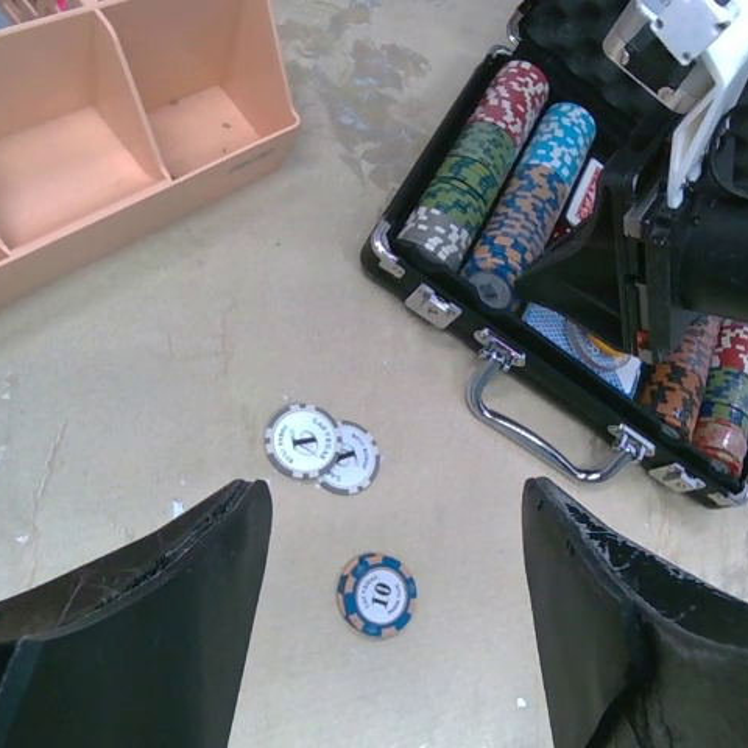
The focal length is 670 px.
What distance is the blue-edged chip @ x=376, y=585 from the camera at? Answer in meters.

roughly 0.342 m

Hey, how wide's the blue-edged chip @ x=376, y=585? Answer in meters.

roughly 0.041 m

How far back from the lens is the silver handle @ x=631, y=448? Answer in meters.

roughly 0.412 m

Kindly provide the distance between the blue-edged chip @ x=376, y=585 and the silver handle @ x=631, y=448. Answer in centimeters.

roughly 17.9 cm

